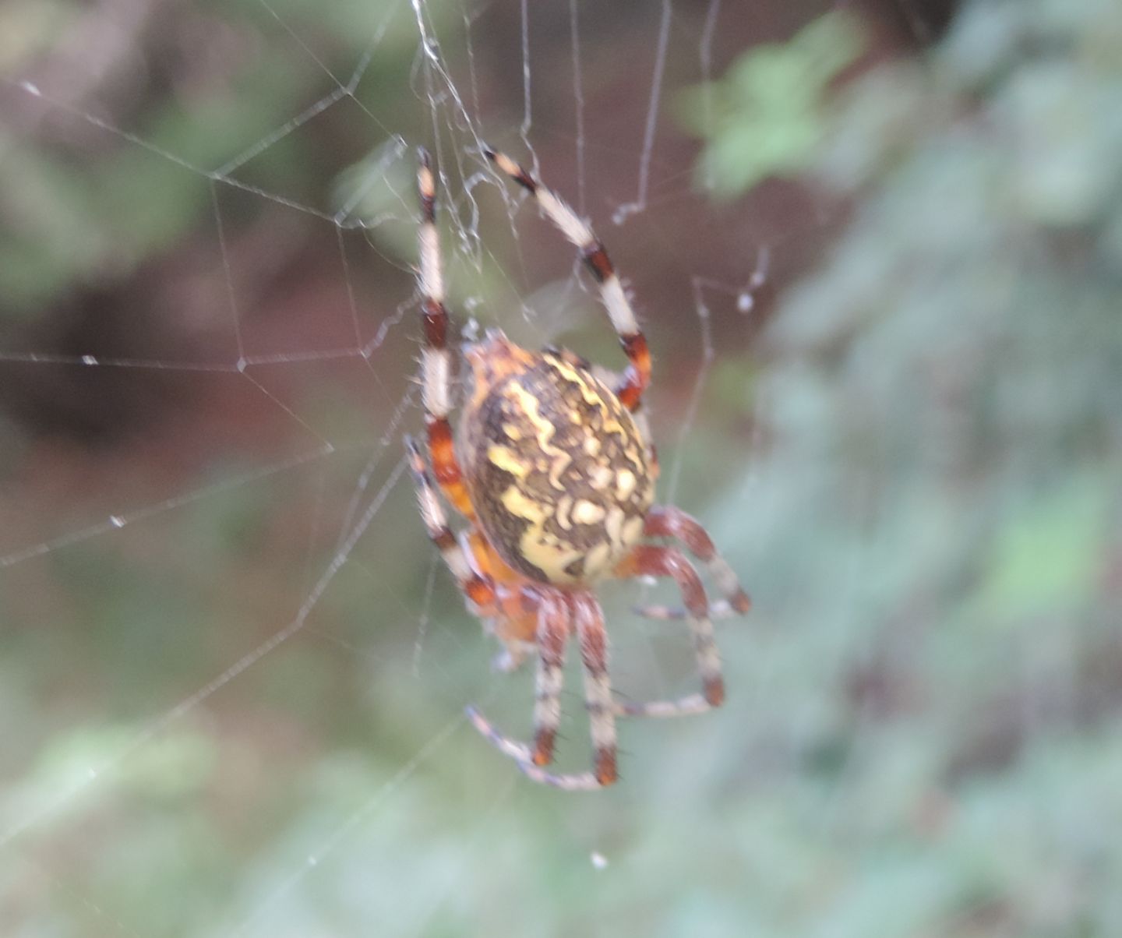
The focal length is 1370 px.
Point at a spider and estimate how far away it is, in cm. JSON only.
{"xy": [553, 499], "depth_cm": 7.2}
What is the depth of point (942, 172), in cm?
9.1
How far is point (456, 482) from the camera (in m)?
0.073
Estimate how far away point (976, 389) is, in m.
0.091
